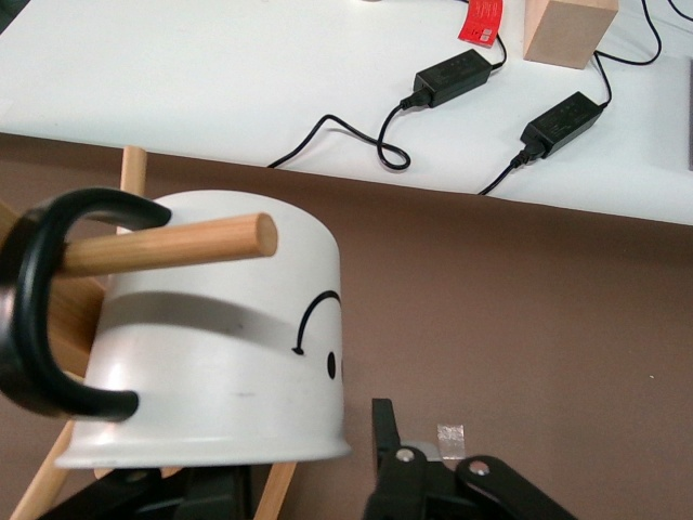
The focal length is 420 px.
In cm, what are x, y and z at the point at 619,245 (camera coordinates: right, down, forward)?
(31.7, -2.3, 48.9)

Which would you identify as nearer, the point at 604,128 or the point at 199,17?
the point at 604,128

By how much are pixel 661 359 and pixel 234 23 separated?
736 millimetres

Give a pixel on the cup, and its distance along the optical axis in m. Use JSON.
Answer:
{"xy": [217, 346], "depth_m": 0.121}

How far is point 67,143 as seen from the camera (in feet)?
1.756

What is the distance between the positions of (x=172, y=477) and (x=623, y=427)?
426mm

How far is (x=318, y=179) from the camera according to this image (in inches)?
20.38

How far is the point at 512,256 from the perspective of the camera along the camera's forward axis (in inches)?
18.76

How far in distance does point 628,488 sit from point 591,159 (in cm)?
39.4

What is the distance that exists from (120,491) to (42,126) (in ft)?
2.037

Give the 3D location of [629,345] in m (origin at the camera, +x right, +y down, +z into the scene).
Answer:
(0.291, 0.084, 0.433)

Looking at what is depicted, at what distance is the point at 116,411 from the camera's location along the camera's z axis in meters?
0.107

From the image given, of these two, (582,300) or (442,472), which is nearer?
(442,472)

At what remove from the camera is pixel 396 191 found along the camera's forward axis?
0.514 metres

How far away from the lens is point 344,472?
0.367 metres

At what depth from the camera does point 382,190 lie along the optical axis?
0.514 meters

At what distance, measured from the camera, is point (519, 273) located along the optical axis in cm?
46.7

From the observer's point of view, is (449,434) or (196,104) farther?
(196,104)
